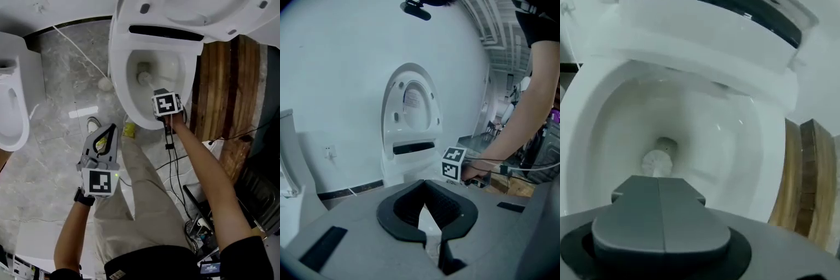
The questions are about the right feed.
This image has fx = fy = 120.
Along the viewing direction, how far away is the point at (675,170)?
About 0.37 m.
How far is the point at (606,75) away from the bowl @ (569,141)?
About 0.12 m.
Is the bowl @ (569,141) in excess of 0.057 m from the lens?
Yep.
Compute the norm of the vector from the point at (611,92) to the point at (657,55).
About 0.11 m.
